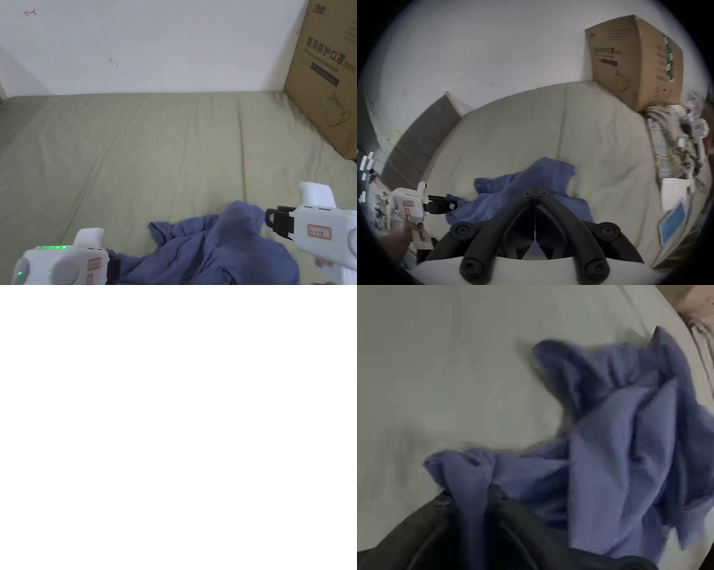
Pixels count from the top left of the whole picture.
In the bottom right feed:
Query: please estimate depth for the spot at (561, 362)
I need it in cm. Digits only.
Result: 18.6
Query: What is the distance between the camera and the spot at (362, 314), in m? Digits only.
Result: 0.122
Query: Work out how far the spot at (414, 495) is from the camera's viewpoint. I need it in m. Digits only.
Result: 0.111
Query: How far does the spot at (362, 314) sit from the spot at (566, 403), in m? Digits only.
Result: 0.196
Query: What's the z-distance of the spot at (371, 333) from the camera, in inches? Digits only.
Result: 4.8
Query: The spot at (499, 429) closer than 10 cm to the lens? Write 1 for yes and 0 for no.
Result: 0
